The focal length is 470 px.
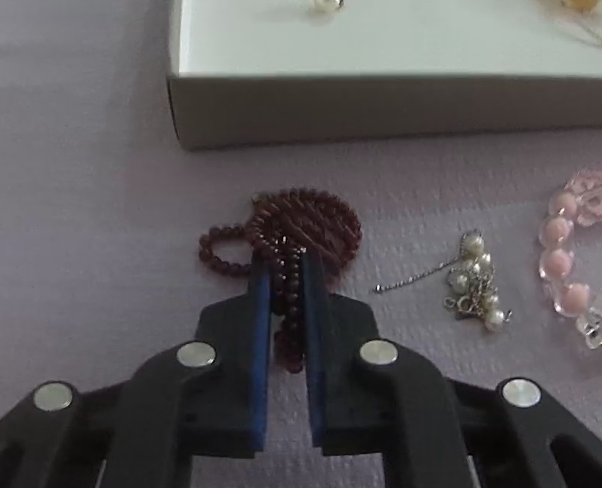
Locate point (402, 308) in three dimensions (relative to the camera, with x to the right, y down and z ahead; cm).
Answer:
(3.1, 2.1, 14.0)

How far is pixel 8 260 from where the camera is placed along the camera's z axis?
134mm

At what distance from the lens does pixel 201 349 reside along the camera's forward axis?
0.254ft

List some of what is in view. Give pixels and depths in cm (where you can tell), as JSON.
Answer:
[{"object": "grey tray", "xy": [439, 103], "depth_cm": 15.5}, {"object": "dark red bead necklace", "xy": [303, 222]}, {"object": "pearl", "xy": [327, 0], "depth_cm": 20.1}, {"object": "thin bangle", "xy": [601, 24]}]

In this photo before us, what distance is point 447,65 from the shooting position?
196mm

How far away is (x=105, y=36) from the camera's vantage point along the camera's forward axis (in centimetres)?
18.9

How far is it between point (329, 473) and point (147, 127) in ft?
0.442

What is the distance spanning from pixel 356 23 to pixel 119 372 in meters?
0.183

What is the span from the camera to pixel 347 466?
11.7cm

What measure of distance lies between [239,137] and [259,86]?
2.6 cm

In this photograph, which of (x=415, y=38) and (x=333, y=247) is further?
(x=415, y=38)

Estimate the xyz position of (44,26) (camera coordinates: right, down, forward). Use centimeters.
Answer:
(-13.2, -10.6, 19.1)

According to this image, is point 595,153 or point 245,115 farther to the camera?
point 595,153

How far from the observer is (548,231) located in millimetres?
151

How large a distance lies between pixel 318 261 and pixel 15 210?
0.356 feet

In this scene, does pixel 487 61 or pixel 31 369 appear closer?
pixel 31 369

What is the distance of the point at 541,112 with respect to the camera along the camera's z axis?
0.554 ft

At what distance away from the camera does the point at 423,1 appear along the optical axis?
8.74 inches
